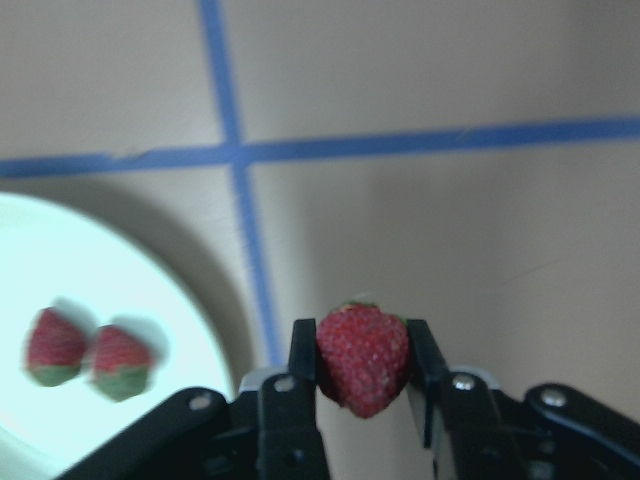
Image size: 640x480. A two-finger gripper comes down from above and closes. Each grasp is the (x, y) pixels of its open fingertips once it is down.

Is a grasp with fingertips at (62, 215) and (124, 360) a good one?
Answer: No

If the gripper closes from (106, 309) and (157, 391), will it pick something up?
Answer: Yes

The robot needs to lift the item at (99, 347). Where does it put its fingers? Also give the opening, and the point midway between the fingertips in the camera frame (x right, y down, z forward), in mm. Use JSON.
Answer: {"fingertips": [[109, 289], [152, 412]], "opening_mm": 78, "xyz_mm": [-105, 62, 250]}

